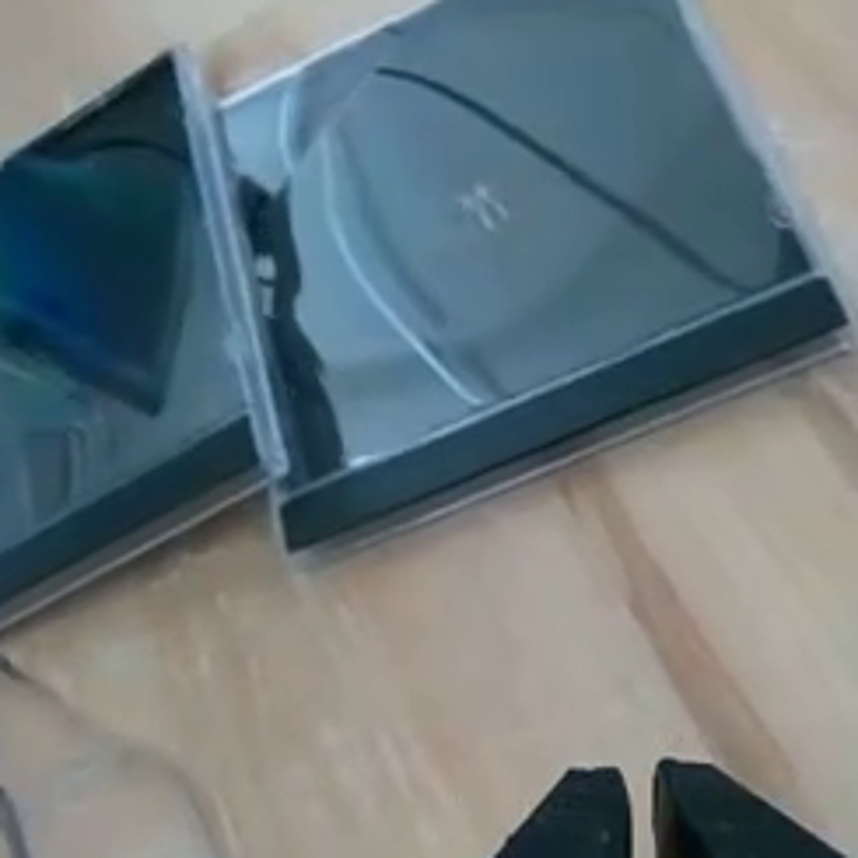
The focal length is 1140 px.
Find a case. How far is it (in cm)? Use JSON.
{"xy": [541, 271], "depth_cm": 25.4}
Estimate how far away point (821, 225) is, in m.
0.24
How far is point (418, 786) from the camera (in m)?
0.22
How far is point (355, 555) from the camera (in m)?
0.24
